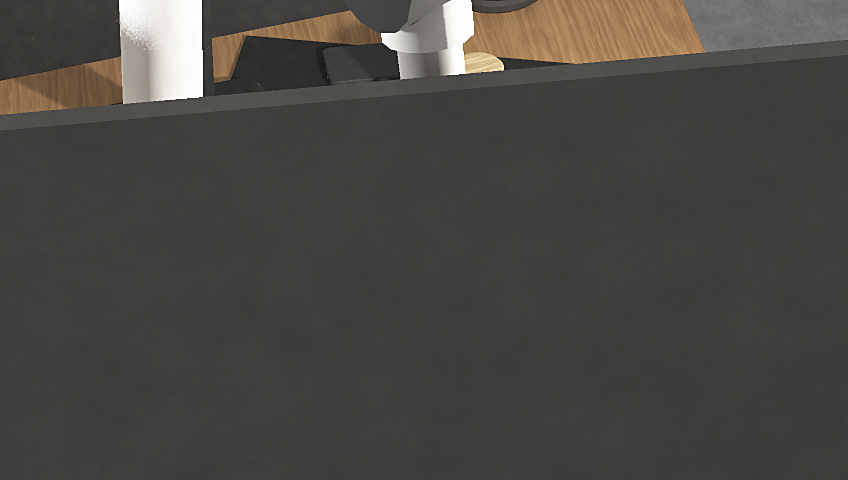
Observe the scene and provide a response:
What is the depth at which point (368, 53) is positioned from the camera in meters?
2.954

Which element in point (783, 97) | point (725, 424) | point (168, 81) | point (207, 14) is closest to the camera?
point (783, 97)

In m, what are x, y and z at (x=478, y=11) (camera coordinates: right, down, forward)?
(0.066, -0.276, 3.040)

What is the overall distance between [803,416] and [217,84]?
99.1 centimetres

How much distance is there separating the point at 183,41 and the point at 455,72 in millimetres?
365

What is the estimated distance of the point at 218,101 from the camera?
1863mm

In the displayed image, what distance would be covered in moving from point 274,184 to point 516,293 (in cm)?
23.2

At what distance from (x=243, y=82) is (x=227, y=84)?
0.061ft

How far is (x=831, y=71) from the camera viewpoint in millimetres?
1926

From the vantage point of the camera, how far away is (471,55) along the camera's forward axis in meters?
2.764

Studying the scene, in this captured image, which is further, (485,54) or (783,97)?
(485,54)

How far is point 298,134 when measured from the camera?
6.162 feet

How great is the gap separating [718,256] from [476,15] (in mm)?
1071

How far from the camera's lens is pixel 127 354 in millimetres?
1982

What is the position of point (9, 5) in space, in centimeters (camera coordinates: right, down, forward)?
(-43.4, -24.5, 263.4)

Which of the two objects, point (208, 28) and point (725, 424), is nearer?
point (725, 424)

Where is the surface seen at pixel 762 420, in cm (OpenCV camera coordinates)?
(28.9, 15.4, 214.6)

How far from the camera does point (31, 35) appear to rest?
8.748ft

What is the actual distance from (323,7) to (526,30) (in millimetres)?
329

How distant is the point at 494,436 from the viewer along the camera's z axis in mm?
2104

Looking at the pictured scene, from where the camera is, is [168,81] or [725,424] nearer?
[725,424]

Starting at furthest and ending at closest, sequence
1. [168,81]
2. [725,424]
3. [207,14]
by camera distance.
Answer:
[207,14]
[168,81]
[725,424]

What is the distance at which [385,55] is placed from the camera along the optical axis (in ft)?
9.683
